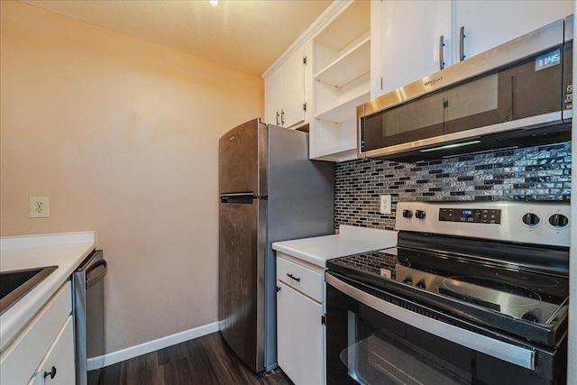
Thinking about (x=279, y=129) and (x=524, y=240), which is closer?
(x=524, y=240)

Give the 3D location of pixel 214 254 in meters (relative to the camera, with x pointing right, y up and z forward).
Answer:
(-0.65, -0.54, 2.12)

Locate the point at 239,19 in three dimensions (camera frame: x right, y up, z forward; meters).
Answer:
(-0.33, 1.16, 1.63)

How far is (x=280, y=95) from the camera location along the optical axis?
2.09m

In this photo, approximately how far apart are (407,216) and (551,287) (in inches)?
23.5

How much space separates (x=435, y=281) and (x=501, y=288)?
177 millimetres

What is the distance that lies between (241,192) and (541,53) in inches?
59.6

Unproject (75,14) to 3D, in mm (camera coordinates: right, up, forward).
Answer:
(-1411, 1176, 1605)

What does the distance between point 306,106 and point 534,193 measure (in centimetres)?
134

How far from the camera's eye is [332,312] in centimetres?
109

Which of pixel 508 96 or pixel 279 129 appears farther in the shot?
pixel 279 129

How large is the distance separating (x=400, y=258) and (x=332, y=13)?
1.50 metres

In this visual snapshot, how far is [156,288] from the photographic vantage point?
6.18 ft

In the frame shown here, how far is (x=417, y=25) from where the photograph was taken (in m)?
1.07

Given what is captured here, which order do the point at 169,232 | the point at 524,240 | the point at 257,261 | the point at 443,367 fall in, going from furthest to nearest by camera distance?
1. the point at 169,232
2. the point at 257,261
3. the point at 524,240
4. the point at 443,367

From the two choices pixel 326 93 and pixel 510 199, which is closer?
pixel 510 199

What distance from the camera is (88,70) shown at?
1683 mm

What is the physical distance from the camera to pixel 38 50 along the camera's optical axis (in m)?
1.55

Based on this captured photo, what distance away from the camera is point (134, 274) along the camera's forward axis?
181cm

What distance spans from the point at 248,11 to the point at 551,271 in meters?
1.99

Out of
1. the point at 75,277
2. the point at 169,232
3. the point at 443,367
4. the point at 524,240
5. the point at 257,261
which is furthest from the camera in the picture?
the point at 169,232

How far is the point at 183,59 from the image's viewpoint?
201 centimetres

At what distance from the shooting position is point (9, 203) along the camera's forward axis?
146 cm
